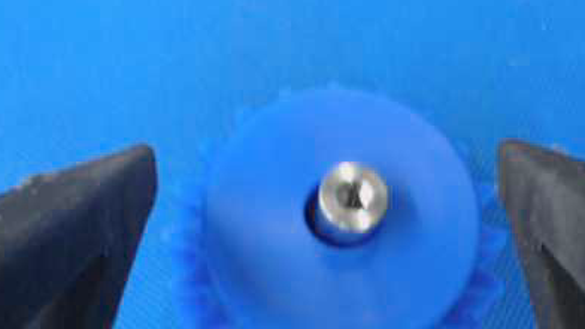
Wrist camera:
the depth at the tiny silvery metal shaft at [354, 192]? 6.5 in
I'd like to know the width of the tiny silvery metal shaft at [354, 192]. 0.4 in
